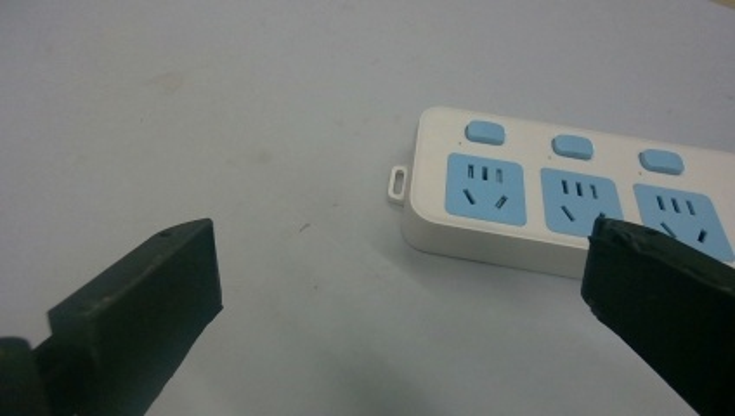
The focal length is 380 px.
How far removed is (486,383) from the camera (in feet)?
0.48

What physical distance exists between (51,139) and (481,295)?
9.42 inches

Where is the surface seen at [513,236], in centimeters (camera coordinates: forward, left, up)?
(15.3, -6.0, -1.2)

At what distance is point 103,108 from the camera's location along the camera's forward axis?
8.63 inches

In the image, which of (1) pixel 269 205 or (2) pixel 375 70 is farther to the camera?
(2) pixel 375 70

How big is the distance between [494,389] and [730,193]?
140 mm

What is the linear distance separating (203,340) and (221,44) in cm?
20.2

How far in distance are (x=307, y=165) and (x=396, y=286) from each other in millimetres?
82

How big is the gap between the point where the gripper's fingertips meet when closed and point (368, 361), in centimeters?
6.7

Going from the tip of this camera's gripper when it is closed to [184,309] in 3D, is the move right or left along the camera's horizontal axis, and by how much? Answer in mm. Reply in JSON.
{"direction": "left", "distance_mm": 46}

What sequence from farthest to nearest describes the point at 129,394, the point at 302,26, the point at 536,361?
the point at 302,26, the point at 536,361, the point at 129,394

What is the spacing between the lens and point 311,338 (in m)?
0.15

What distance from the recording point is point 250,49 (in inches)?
10.15

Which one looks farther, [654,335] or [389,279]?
[389,279]

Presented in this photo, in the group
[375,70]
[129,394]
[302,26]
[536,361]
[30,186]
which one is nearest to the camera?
[129,394]

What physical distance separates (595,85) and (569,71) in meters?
0.02

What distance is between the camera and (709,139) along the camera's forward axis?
232 mm

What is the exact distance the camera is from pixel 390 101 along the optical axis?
0.24 meters

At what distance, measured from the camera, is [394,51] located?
26.5cm

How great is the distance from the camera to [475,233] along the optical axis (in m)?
0.15

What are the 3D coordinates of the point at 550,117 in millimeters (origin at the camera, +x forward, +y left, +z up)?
(237, -116, 57)

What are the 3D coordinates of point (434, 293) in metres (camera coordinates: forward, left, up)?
(0.167, -0.030, -0.038)

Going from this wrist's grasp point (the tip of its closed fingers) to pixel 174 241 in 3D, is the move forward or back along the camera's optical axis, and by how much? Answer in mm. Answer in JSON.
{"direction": "back", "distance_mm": 36}

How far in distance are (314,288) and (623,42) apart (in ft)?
0.99

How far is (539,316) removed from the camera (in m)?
0.16

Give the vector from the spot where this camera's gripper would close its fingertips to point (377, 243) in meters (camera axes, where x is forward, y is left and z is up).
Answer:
(0.067, 0.004, -0.011)

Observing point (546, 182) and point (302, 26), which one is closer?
point (546, 182)
